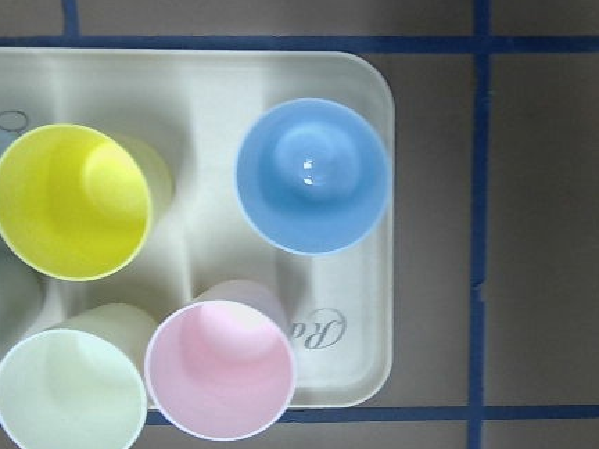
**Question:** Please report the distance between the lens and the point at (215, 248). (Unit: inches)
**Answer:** 15.5 inches.

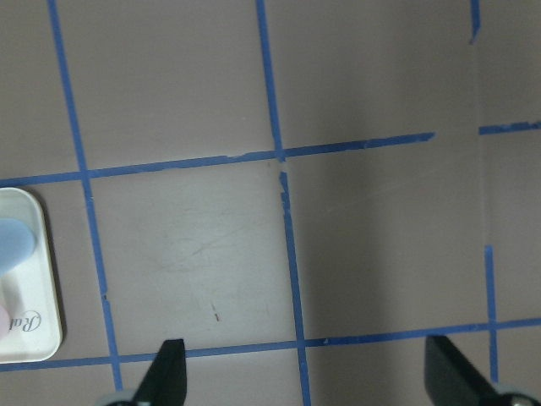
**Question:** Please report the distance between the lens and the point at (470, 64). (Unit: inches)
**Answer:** 17.9 inches.

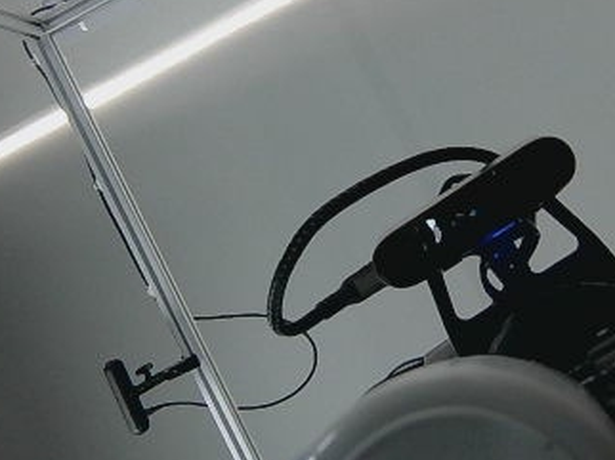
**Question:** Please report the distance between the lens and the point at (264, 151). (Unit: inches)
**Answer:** 98.1 inches.

